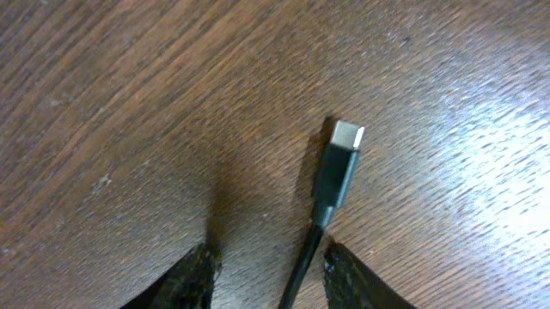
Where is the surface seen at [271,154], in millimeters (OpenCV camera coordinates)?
(0, 0, 95)

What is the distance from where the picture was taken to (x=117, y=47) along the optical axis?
8.9 centimetres

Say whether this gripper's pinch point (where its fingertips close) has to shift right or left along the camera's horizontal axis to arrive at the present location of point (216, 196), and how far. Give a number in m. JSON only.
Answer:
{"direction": "left", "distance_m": 0.020}

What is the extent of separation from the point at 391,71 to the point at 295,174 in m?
0.045

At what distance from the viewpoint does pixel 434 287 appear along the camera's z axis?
0.342ft

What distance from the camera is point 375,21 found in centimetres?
8.4

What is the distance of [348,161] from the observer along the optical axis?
8.7 centimetres

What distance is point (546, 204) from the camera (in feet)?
0.311

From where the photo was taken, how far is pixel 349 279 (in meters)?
0.071

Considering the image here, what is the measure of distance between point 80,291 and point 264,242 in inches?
3.11

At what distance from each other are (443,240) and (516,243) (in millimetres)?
26

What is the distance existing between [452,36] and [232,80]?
0.069 metres

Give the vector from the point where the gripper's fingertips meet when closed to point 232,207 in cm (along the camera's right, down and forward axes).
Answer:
(-1.4, -1.6, 0.5)

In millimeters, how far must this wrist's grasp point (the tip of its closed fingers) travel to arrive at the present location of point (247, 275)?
19

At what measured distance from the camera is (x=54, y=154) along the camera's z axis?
9.9 cm

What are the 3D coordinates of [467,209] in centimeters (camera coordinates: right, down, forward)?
(6.8, 1.9, 9.6)

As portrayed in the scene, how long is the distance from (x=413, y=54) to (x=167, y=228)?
0.338ft

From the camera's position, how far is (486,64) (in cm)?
8.5

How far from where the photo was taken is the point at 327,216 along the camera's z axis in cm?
9.3

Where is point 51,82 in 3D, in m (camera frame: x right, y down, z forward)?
(-0.074, -0.024, 0.092)
